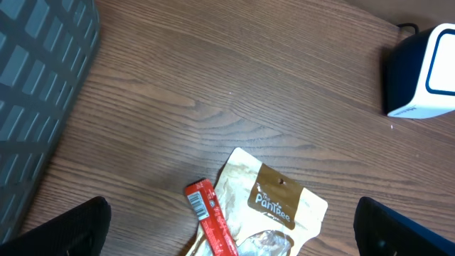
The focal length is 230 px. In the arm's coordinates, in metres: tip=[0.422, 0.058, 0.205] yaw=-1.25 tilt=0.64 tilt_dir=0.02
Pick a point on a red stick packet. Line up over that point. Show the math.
Red stick packet: at (200, 192)
Going straight down, the gripper lands at: (192, 178)
Error right in the picture: about 0.009 m
Error up in the picture: about -0.015 m
Picture right, in the arm's axes = (cos(yaw), sin(yaw)) = (cos(-1.25), sin(-1.25)) = (0.315, -0.949)
Picture up, in the arm's axes = (-sin(yaw), cos(yaw)) = (0.949, 0.315)
Move = error right * picture right + error up * picture up = 0.009 * (0.315, -0.949) + (-0.015) * (0.949, 0.315) = (-0.011, -0.013) m
New position = tip + move = (0.422, 0.058) + (-0.011, -0.013) = (0.411, 0.045) m
Distance to move = sqrt((-0.011)^2 + (-0.013)^2) = 0.017 m
Lined up already (within 0.02 m)? 0.017 < 0.02, so yes
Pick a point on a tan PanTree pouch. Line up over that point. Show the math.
Tan PanTree pouch: at (274, 210)
Going straight down, the gripper lands at: (192, 178)
Error right in the picture: about 0.100 m
Error up in the picture: about -0.038 m
Picture right, in the arm's axes = (cos(yaw), sin(yaw)) = (cos(-1.25), sin(-1.25)) = (0.315, -0.949)
Picture up, in the arm's axes = (-sin(yaw), cos(yaw)) = (0.949, 0.315)
Move = error right * picture right + error up * picture up = 0.100 * (0.315, -0.949) + (-0.038) * (0.949, 0.315) = (-0.005, -0.107) m
New position = tip + move = (0.422, 0.058) + (-0.005, -0.107) = (0.417, -0.049) m
Distance to move = sqrt((-0.005)^2 + (-0.107)^2) = 0.107 m
Lined up already (within 0.02 m)? 0.107 >= 0.02, so no
